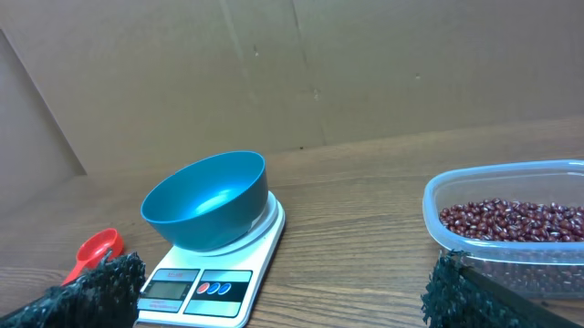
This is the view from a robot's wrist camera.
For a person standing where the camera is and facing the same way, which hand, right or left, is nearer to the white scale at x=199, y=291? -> Left
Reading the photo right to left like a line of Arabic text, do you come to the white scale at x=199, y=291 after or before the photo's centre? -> After
